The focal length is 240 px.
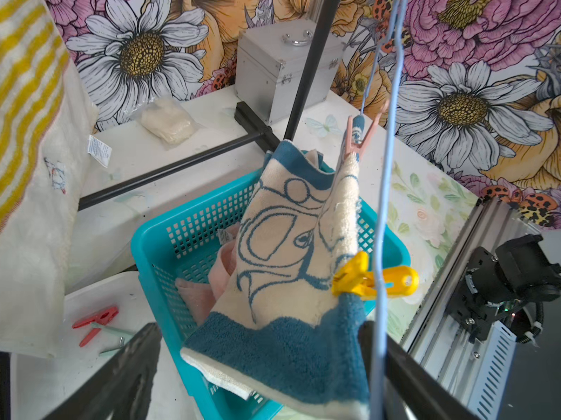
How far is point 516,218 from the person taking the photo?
0.668 m

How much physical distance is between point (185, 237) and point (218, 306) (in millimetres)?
158

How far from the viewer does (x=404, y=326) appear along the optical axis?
44.4 cm

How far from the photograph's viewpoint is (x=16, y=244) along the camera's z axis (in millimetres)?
180

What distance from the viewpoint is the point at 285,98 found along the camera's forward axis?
1.998 ft

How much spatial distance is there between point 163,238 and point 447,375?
499mm

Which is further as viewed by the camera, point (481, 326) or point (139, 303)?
point (481, 326)

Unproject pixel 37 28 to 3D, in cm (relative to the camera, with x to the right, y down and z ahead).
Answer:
(-25.1, -17.6, 21.9)

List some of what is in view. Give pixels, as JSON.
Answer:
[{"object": "pink pin", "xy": [357, 149]}, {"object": "yellow pin", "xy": [370, 281]}]

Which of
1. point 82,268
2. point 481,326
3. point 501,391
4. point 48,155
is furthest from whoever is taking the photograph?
point 481,326

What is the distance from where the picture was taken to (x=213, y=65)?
2.070 feet

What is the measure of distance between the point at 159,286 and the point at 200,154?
0.294 metres

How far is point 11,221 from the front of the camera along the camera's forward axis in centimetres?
17.6

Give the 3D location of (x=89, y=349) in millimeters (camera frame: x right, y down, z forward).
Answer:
(-262, 178, 308)

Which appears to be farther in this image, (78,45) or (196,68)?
(196,68)

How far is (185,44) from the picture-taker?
53.8cm

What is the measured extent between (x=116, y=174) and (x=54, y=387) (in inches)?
13.27

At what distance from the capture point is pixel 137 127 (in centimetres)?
53.8
